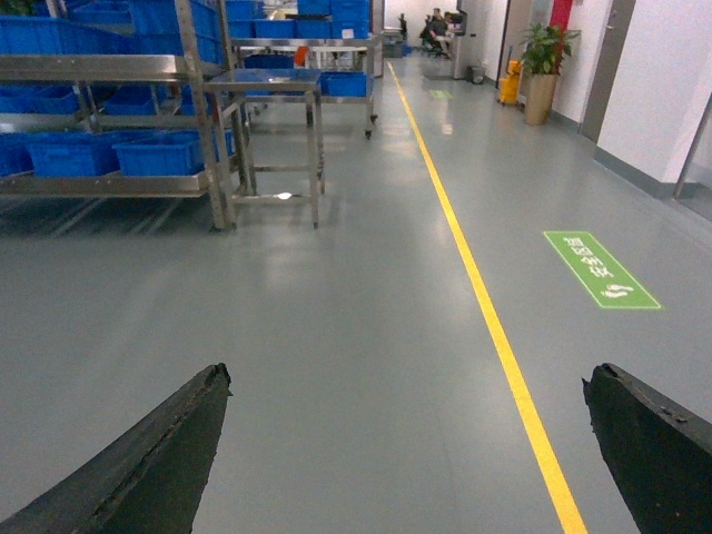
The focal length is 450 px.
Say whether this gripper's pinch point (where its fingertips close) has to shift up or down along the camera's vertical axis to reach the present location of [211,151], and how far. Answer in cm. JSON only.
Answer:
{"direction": "up", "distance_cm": 67.3}

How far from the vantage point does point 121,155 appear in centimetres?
220.3

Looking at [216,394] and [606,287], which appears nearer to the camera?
[216,394]

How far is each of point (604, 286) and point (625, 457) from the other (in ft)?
7.242

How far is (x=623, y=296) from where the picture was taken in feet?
6.425

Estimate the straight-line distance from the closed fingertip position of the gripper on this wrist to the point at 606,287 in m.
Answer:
2.210

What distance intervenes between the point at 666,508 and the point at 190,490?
0.086 metres

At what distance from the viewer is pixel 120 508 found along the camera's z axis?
0.206 ft

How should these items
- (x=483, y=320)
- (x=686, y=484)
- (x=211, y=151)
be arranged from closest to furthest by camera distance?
1. (x=686, y=484)
2. (x=483, y=320)
3. (x=211, y=151)

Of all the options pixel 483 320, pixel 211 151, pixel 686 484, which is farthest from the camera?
pixel 211 151

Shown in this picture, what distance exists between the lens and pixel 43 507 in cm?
6.1

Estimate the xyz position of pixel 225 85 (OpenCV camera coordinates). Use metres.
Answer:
(-0.670, -0.928, 2.152)

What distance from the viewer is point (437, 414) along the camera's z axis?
4.537ft

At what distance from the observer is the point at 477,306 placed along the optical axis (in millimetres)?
1888

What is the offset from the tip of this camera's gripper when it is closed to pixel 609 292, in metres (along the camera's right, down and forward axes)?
(1.087, 0.045, 1.893)

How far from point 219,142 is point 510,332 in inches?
67.25

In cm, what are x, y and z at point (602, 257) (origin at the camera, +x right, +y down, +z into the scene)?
(121.4, -9.8, 227.1)

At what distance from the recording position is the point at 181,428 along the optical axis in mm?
78

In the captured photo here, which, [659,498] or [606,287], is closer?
[659,498]

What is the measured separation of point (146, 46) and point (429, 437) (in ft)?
7.976

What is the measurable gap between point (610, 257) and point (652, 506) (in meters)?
2.501

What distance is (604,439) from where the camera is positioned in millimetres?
94

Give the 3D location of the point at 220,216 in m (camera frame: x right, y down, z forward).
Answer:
(-0.797, -0.337, 2.490)

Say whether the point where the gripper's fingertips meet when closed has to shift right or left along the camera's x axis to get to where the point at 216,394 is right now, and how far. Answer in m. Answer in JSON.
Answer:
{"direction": "left", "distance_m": 0.040}

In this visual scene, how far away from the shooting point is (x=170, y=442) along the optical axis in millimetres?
75

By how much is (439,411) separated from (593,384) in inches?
53.90

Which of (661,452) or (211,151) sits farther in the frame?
(211,151)
